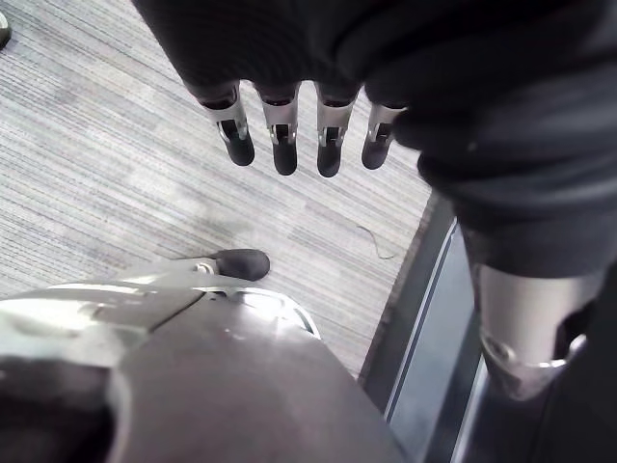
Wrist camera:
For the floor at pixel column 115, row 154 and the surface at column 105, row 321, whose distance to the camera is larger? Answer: the floor at pixel column 115, row 154
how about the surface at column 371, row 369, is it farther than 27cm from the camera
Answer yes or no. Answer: yes
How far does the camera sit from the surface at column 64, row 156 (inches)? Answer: 19.4in
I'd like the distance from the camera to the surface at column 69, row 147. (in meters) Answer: 0.494m
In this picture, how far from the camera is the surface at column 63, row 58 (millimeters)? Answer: 493mm
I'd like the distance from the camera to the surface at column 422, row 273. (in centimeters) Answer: 55.8cm
